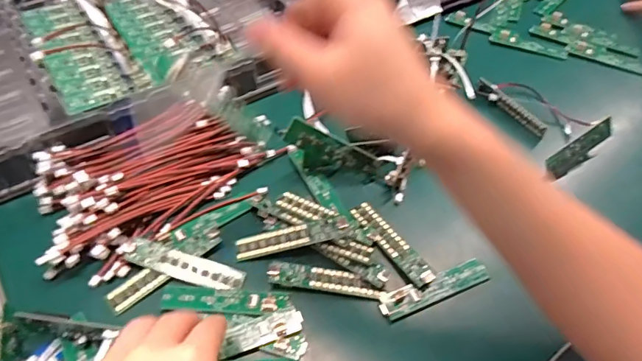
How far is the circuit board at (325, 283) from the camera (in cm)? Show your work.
Edge pixels: (266, 274), (385, 292)
Real size: about 8.4 cm
Apparent size = sqrt((385 - 266)^2 + (292 - 274)^2) = 120 px
Focal length: about 450 px
Distance from the camera = focal length * real size / apparent size = 450 * 8.4 / 120 = 31.5 cm
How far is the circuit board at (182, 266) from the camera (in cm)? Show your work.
Edge pixels: (121, 245), (242, 286)
Real size: about 8.9 cm
Apparent size = sqrt((242 - 121)^2 + (286 - 245)^2) = 128 px
Distance from the camera = focal length * real size / apparent size = 450 * 8.9 / 128 = 31.3 cm
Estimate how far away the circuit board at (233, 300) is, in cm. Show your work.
Edge pixels: (161, 297), (291, 305)
Real size: about 8.8 cm
Apparent size = sqrt((291 - 161)^2 + (305 - 297)^2) = 130 px
Distance from the camera = focal length * real size / apparent size = 450 * 8.8 / 130 = 30.5 cm
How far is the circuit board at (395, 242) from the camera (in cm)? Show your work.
Edge pixels: (354, 207), (430, 283)
Real size: about 8.1 cm
Apparent size = sqrt((430 - 354)^2 + (283 - 207)^2) = 107 px
Distance from the camera = focal length * real size / apparent size = 450 * 8.1 / 107 = 34.1 cm
